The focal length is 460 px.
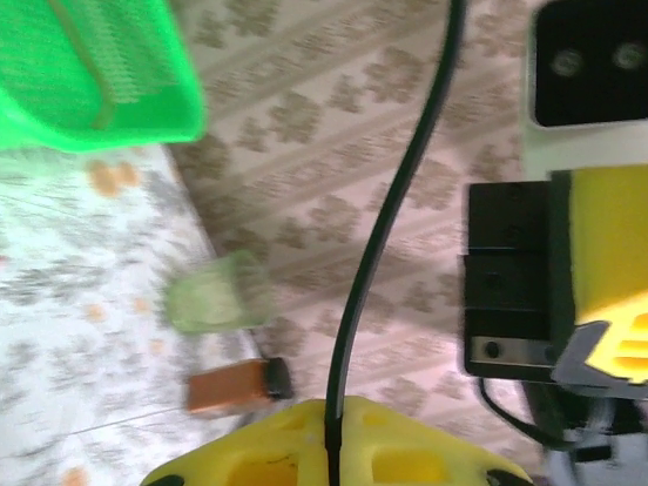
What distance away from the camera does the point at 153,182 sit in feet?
1.739

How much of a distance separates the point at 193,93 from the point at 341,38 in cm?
19.7

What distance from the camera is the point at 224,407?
0.448 metres

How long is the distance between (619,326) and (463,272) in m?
0.067

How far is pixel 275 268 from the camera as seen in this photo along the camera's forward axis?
650 millimetres

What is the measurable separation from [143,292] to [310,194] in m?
0.253

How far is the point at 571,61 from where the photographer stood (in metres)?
0.148

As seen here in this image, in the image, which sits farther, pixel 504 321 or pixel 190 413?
pixel 190 413

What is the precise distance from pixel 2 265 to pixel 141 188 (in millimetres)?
199

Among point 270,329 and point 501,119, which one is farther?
point 270,329

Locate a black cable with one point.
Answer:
(393, 203)

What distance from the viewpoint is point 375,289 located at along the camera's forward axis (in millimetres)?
629

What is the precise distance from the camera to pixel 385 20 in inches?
21.34

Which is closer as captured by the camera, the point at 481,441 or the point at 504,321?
the point at 504,321

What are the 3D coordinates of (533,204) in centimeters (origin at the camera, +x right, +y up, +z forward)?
(6.9, 1.2, 14.9)

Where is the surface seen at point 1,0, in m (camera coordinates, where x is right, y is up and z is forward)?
(-0.280, 0.211, 0.400)

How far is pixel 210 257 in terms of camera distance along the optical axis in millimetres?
599

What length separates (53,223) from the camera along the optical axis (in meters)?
0.380
